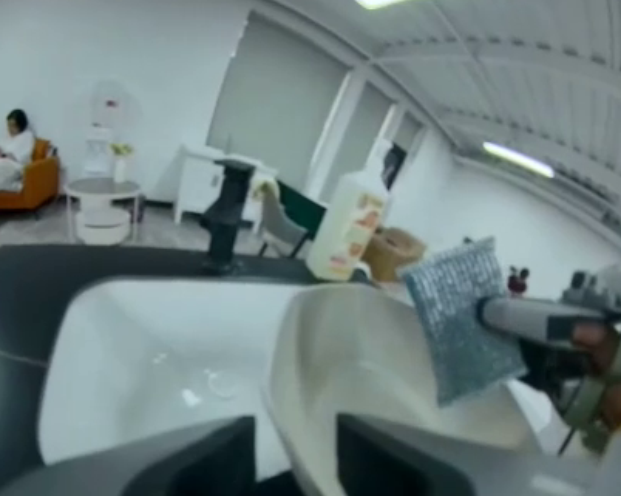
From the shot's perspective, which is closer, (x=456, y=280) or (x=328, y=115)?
(x=456, y=280)

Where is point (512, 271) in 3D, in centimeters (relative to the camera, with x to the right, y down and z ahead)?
(351.9, 23.0, 341.1)

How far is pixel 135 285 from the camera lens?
0.292 m

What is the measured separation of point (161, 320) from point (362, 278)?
1.518ft

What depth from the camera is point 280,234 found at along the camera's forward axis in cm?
135.9

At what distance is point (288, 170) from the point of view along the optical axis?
319.3cm

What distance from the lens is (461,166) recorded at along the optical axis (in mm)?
4362

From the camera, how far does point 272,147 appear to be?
9.617ft

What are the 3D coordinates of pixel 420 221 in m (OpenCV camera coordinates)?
(2.267, -0.598, 4.692)

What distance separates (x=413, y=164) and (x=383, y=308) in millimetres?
4362

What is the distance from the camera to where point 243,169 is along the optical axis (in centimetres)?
32.9

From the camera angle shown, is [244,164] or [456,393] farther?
[244,164]

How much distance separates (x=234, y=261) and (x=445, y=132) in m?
4.849

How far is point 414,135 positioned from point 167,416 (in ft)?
15.452

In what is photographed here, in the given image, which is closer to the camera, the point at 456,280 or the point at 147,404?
the point at 456,280

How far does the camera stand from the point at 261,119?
2.697 meters

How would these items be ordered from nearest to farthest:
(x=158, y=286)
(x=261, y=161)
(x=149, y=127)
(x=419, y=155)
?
(x=158, y=286)
(x=149, y=127)
(x=261, y=161)
(x=419, y=155)

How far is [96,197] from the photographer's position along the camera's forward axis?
50.10 inches

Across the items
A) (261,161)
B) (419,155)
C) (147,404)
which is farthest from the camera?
(419,155)

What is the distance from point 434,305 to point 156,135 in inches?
111.34

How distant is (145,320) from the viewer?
0.951ft

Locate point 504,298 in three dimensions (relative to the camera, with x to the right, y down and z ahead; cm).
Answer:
(15.4, 3.2, 15.3)

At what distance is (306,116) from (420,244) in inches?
85.24
